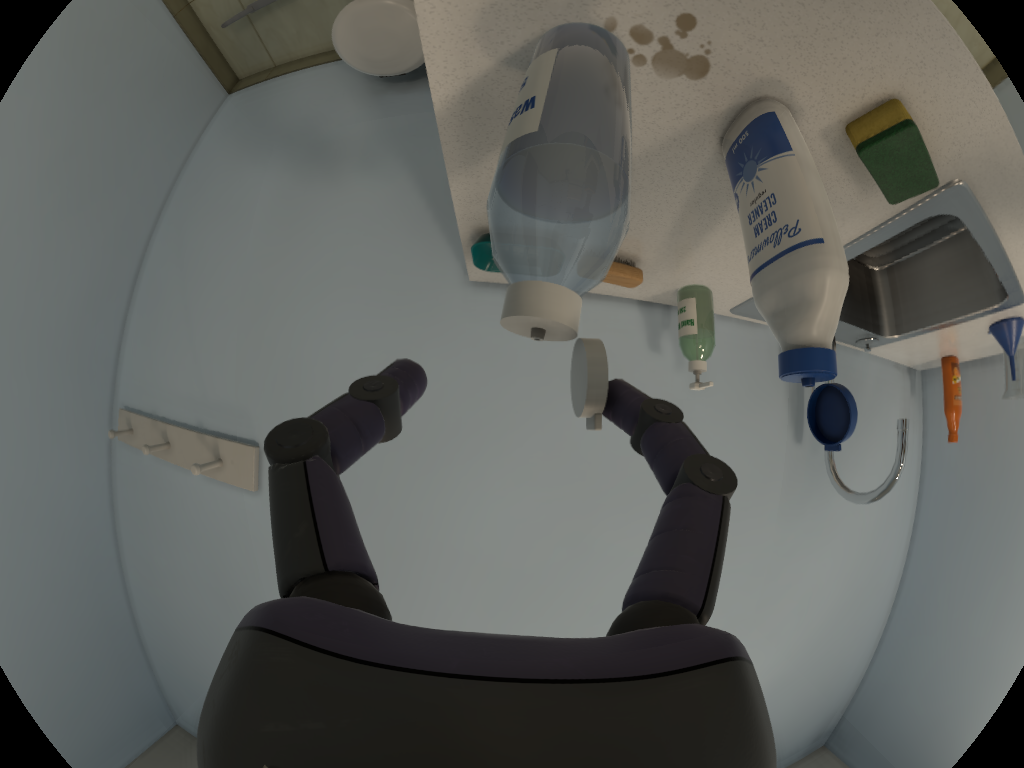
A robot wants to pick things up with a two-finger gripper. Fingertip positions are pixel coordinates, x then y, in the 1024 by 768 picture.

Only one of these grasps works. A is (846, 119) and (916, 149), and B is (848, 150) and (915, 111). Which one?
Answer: B

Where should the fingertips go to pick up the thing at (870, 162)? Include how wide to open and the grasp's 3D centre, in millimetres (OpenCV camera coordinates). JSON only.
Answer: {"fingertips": [[857, 165], [926, 131]], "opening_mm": 86, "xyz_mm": [316, -196, 115]}

